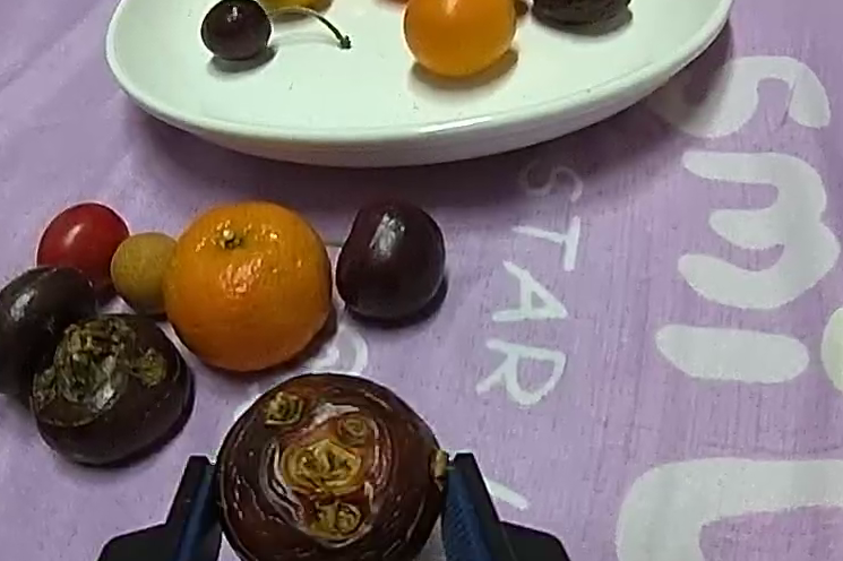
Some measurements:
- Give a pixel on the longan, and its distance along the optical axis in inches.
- (x=142, y=269), 7.7 in
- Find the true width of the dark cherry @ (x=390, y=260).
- 1.1 in
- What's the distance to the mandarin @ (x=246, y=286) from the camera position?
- 6.6 in
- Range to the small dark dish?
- I can't tell, because I don't see any small dark dish.
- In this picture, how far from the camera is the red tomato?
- 8.1 in
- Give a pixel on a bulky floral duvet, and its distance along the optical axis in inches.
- I don't see any bulky floral duvet in this image.
